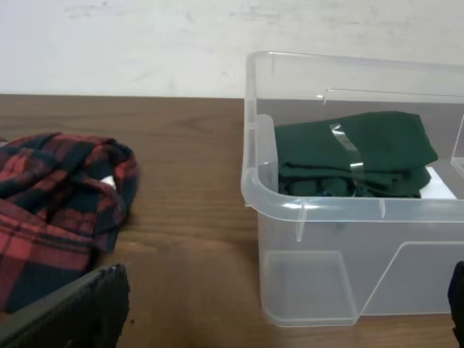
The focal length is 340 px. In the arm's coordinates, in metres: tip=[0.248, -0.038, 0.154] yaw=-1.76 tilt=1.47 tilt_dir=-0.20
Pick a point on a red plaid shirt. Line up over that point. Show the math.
Red plaid shirt: pixel (25, 217)
Spot straight below the gripper: below the picture
Gap right in the picture ≈ -0.181 m
Gap up in the picture ≈ 0.125 m
Picture right, in the arm's axes = (cos(yaw), sin(yaw)) = (cos(-1.76), sin(-1.76)) = (-0.188, -0.982)
Picture up, in the arm's axes = (-sin(yaw), cos(yaw)) = (0.982, -0.188)
Move = gap right × picture right + gap up × picture up = -0.181 × (-0.188, -0.982) + 0.125 × (0.982, -0.188) = (0.157, 0.154) m
New position = tip + move = (0.248, -0.038) + (0.157, 0.154) = (0.405, 0.116) m
Distance to move = √(0.157² + 0.154²) = 0.220 m
Already lined up (within 0.02 m)? 0.220 ≥ 0.02, so no
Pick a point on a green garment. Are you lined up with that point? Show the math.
Green garment: pixel (359, 151)
Spot straight below the gripper: below the picture
Gap right in the picture ≈ 0.092 m
Gap up in the picture ≈ 0.252 m
Picture right, in the arm's axes = (cos(yaw), sin(yaw)) = (cos(-1.76), sin(-1.76)) = (-0.188, -0.982)
Picture up, in the arm's axes = (-sin(yaw), cos(yaw)) = (0.982, -0.188)
Move = gap right × picture right + gap up × picture up = 0.092 × (-0.188, -0.982) + 0.252 × (0.982, -0.188) = (0.230, -0.138) m
New position = tip + move = (0.248, -0.038) + (0.230, -0.138) = (0.478, -0.176) m
Distance to move = √(0.230² + (-0.138)²) = 0.268 m
Lined up (within 0.02 m)? 0.268 ≥ 0.02, so no
